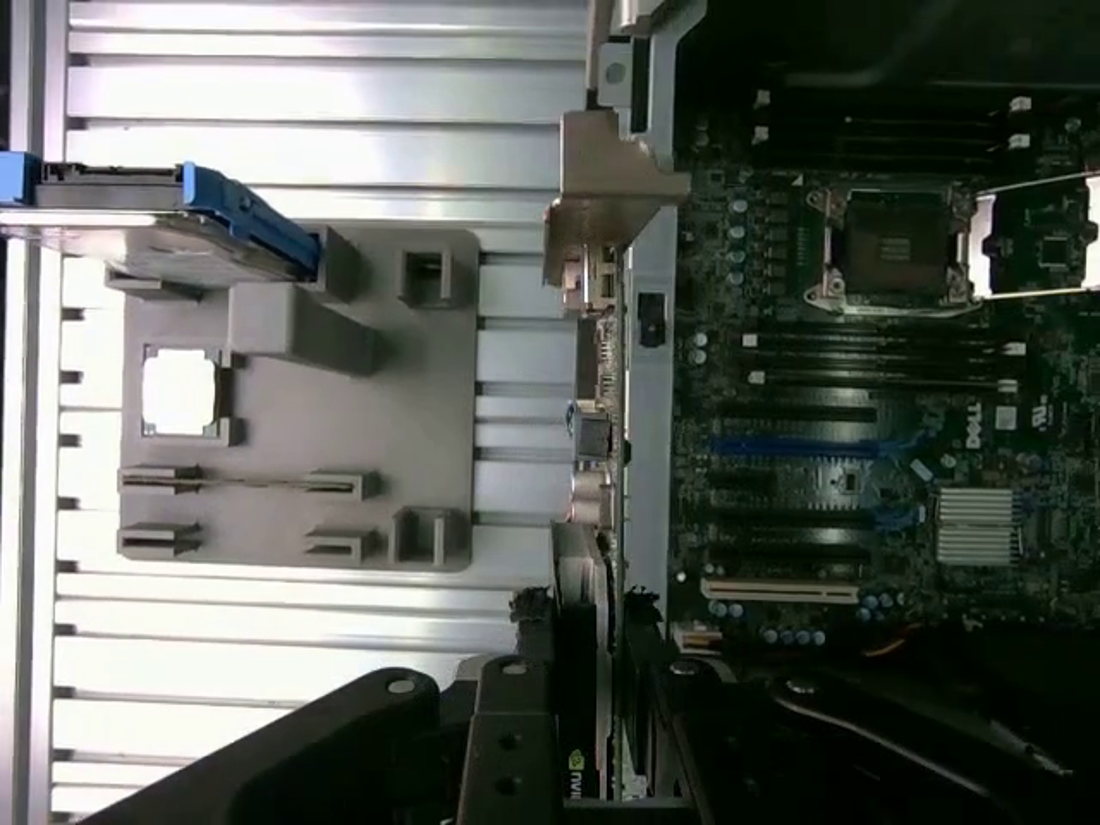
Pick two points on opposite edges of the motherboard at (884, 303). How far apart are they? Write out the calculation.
Actual size ≈ 30.5 cm
Edge pixels: (884, 103), (884, 650)
Size in the image = 650 − 103 = 547 px
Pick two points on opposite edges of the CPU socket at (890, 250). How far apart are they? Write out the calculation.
Actual size ≈ 7.8 cm
Edge pixels: (824, 250), (967, 252)
Size in the image = √((967 − 824)² + (252 − 250)²) = 143 px
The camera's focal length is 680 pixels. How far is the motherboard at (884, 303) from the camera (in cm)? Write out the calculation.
Distance = focal length × actual size ÷ size in the image = 680 × 30.5 ÷ 547 = 37.9 cm
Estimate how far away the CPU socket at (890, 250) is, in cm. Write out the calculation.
Distance = focal length × actual size ÷ size in the image = 680 × 7.8 ÷ 143 = 37.1 cm
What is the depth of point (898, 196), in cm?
38.2
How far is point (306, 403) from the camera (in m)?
0.404
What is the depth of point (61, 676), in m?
0.425
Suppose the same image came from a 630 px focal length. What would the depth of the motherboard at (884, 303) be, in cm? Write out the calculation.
Distance = focal length × actual size ÷ size in the image = 630 × 30.5 ÷ 547 = 35.1 cm
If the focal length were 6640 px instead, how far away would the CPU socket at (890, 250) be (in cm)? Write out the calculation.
Distance = focal length × actual size ÷ size in the image = 6640 × 7.8 ÷ 143 = 362.2 cm
